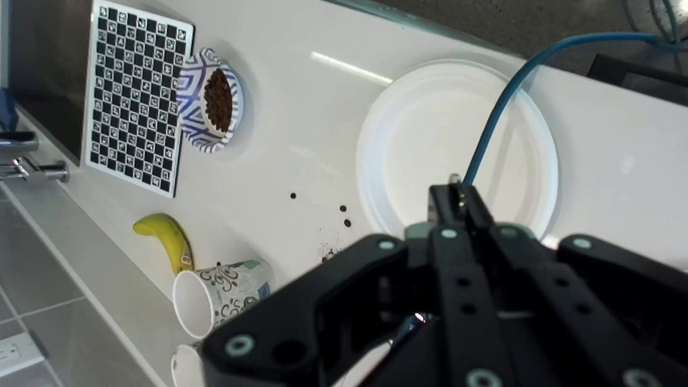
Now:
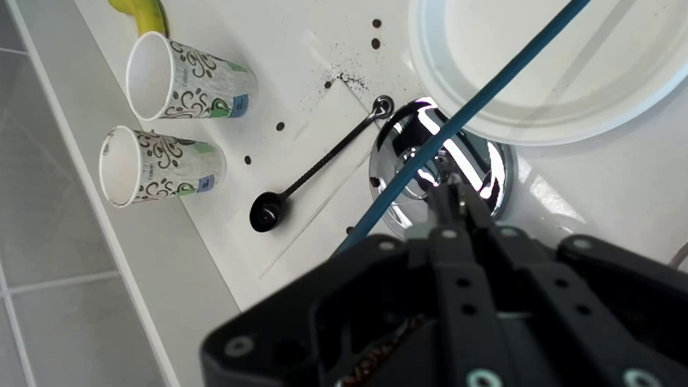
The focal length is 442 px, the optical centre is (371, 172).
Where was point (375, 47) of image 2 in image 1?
[348, 226]
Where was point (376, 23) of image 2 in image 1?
[342, 208]
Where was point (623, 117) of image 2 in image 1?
hidden
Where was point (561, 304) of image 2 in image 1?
on the gripper
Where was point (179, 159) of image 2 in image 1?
hidden
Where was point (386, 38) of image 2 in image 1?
[354, 218]
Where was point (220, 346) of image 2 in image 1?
on the gripper
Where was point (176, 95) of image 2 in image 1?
[217, 313]
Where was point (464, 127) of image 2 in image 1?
hidden
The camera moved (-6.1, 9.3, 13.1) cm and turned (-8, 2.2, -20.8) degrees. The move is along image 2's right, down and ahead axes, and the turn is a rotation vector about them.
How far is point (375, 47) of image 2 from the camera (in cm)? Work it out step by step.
In image 1: (348, 226)
Lens distortion: small
Without the rotation = (348, 226) rotated by (8, -2.2, 20.8) degrees = (325, 151)
Shift in y = 151 − 47 = 104 px
Pixels from centre = 151 − 172 = -21 px
Depth = (focal length × move down − pixels from centre × move ahead) ÷ shift = (442 × 9.3 − (-21) × 13.1) ÷ 104 = (4110.6 − (-275.1)) ÷ 104 = 4385.7 ÷ 104 = 42.2 cm
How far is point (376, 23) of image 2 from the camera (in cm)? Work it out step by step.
In image 1: (342, 208)
Lens distortion: small
Without the rotation = (342, 208) rotated by (8, -2.2, 20.8) degrees = (325, 132)
Shift in y = 132 − 23 = 109 px
Pixels from centre = 132 − 172 = -40 px
Depth = (focal length × move down − pixels from centre × move ahead) ÷ shift = (442 × 9.3 − (-40) × 13.1) ÷ 109 = (4110.6 − (-524)) ÷ 109 = 4634.6 ÷ 109 = 42.5 cm
